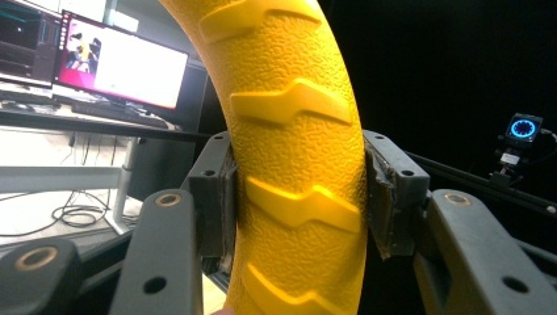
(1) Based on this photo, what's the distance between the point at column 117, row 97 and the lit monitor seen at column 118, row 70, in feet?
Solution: 0.5
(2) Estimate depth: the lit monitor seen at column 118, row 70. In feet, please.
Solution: 5.2
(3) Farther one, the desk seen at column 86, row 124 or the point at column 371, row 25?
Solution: point at column 371, row 25
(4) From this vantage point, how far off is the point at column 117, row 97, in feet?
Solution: 5.3
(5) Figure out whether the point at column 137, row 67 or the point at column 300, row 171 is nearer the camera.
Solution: point at column 300, row 171
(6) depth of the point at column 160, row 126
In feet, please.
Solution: 5.4
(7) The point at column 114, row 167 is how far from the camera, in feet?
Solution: 5.8
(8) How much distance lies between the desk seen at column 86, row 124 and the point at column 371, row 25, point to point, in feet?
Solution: 3.7
